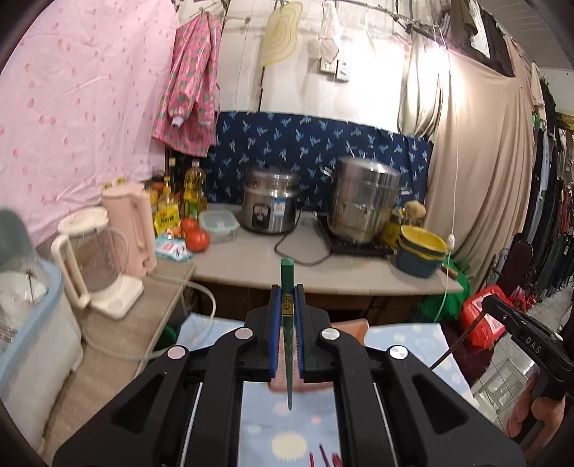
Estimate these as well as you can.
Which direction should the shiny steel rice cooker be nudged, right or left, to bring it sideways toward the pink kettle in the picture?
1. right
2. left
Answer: 2.
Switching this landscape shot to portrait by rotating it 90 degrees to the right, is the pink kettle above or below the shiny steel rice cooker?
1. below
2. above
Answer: 2.
